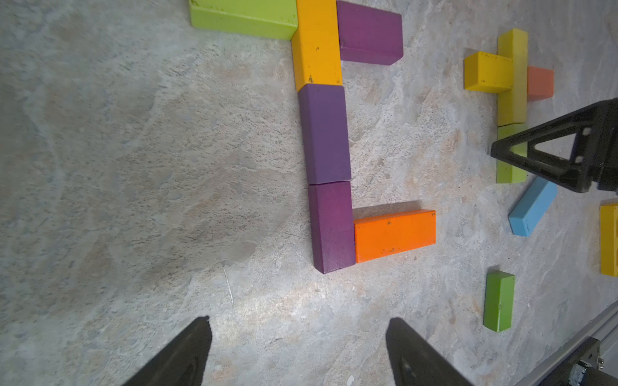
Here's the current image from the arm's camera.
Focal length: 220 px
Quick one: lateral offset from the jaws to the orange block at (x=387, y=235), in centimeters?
right 6.7 centimeters
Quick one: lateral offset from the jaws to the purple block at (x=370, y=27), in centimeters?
right 4.9 centimeters
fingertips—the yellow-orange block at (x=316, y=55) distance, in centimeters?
14.3 centimeters
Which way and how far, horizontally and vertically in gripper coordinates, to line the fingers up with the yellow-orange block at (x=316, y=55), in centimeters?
right 1.0 centimeters, then up 10.4 centimeters
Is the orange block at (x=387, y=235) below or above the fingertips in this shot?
above
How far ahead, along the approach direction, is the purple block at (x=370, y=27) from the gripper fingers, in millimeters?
124 millimeters
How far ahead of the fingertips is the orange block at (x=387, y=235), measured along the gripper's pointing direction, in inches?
3.0 inches
